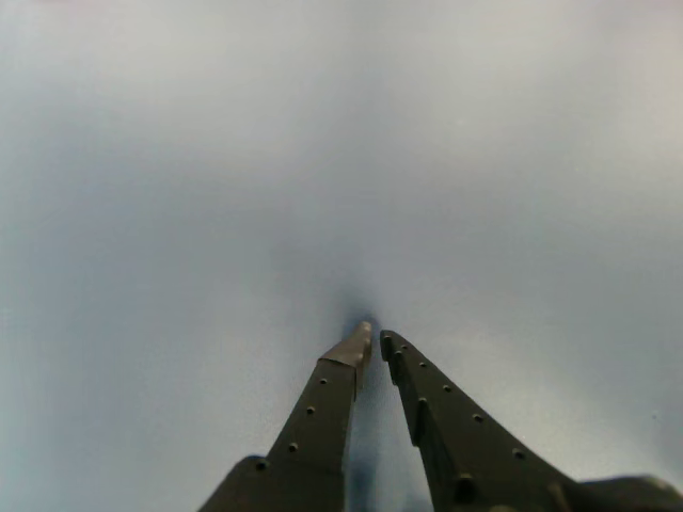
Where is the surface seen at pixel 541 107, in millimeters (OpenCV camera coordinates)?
(95, -68, 119)

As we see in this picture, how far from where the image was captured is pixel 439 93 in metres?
0.12

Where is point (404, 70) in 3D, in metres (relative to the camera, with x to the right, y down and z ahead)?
(0.033, -0.085, 0.120)

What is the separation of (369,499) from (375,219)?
0.14m

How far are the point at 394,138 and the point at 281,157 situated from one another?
0.175 ft

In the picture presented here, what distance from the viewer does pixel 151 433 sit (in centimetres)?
12.9

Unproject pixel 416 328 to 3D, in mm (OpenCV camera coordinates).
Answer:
(39, 34, 124)

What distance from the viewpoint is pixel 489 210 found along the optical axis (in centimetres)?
12.1

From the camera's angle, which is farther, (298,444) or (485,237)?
(485,237)

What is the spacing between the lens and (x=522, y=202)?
121 mm

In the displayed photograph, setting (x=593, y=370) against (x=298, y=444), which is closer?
(x=298, y=444)

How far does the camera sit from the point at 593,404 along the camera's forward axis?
12.4 centimetres

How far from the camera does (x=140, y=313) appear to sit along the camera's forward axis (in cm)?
12.7

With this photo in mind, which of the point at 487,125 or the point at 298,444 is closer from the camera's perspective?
the point at 298,444

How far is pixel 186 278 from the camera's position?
0.412ft

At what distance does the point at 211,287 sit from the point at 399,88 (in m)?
0.13

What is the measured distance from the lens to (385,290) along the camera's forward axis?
0.12m

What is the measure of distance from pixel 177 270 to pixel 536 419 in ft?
0.61

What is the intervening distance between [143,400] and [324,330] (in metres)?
0.10

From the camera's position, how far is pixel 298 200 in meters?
0.12

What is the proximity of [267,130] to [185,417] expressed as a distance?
5.67 inches
